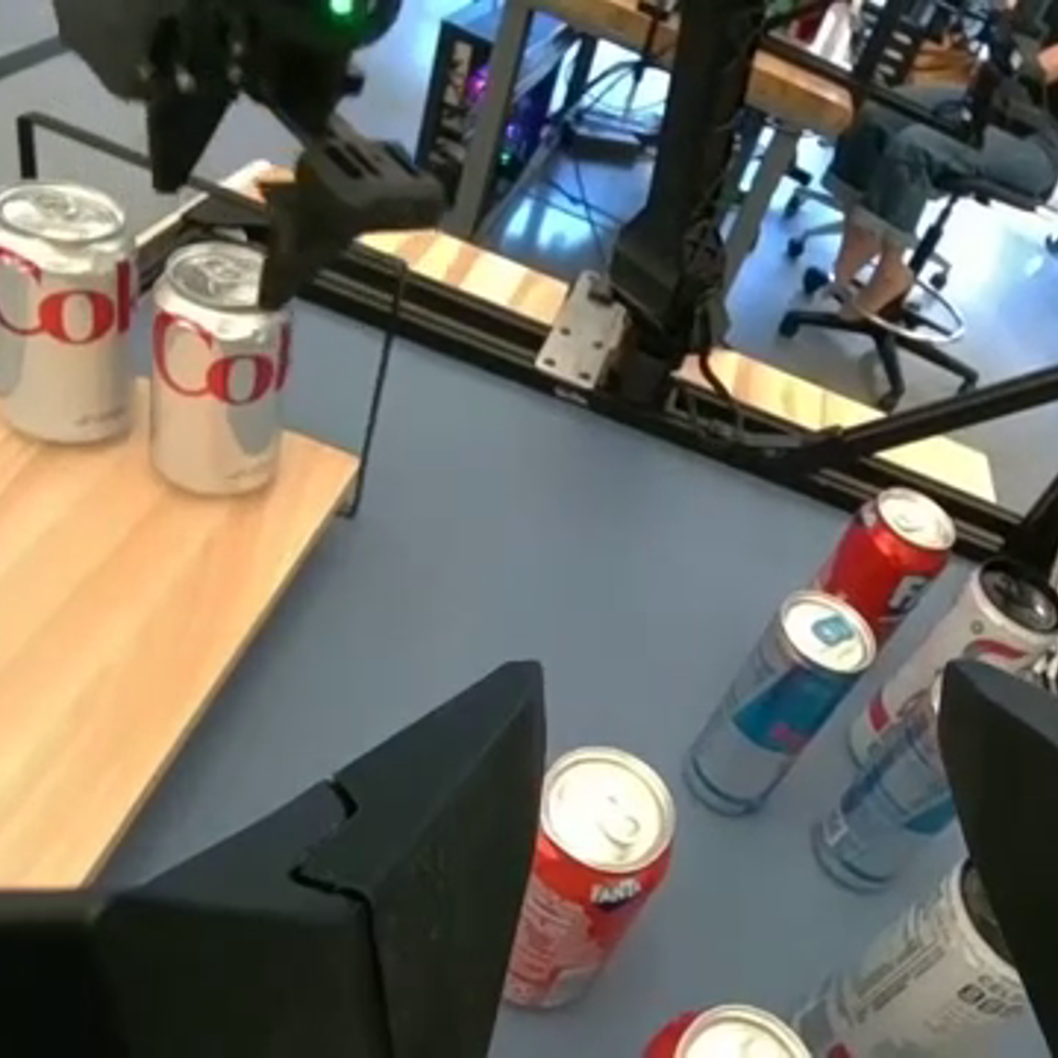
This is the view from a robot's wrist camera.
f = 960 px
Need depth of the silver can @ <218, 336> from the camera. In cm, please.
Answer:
46.8 cm
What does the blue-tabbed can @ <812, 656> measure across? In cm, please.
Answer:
4.9 cm
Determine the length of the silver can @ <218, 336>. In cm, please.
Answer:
13.5 cm
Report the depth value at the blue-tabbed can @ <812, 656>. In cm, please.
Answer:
47.0 cm
